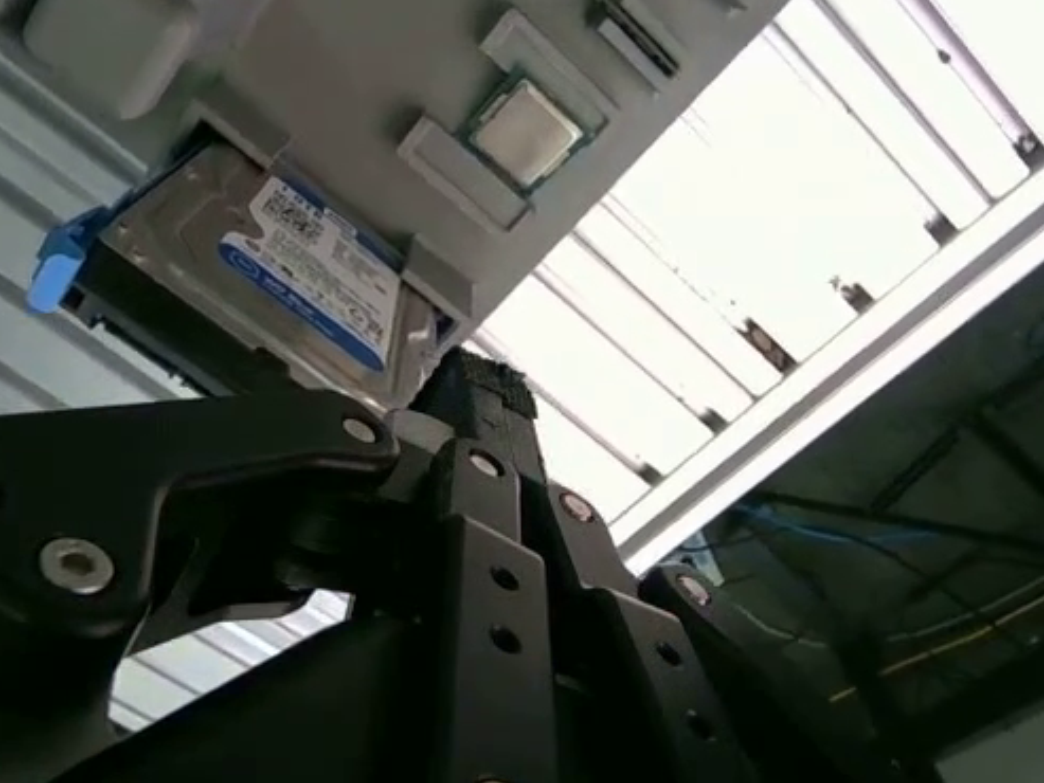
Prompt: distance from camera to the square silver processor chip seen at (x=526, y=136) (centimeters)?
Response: 31.3

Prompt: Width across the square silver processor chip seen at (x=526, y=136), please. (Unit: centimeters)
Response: 3.3

